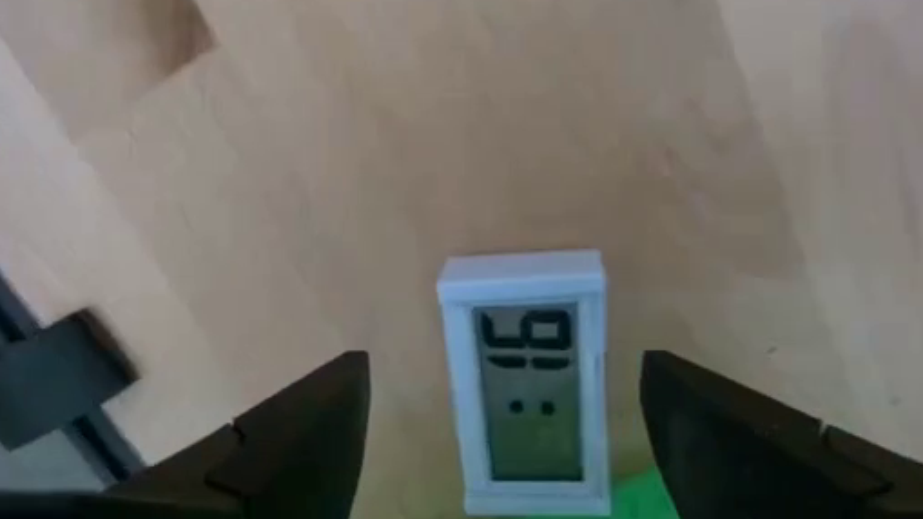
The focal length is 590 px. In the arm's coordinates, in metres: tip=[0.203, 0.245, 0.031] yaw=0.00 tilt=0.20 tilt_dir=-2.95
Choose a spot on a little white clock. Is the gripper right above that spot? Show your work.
Little white clock: at (523, 300)
Going straight down, the gripper lands at: (516, 314)
Offset right in the image ≈ 0.002 m
Offset up in the image ≈ 0.005 m
Image right, in the arm's axes = (cos(yaw), sin(yaw)) = (cos(0.00), sin(0.00)) = (1.000, 0.000)
Image up, in the arm's axes = (-sin(yaw), cos(yaw)) = (0.000, 1.000)
Move = offset right × image right + offset up × image up = 0.002 × (1.000, 0.000) + 0.005 × (0.000, 1.000) = (0.002, 0.005) m
Target = tip + move = (0.203, 0.245) + (0.002, 0.005) = (0.205, 0.250) m
Length of the move = √(0.002² + 0.005²) = 0.005 m
Lined up (within 0.02 m)? 0.005 < 0.02, so yes
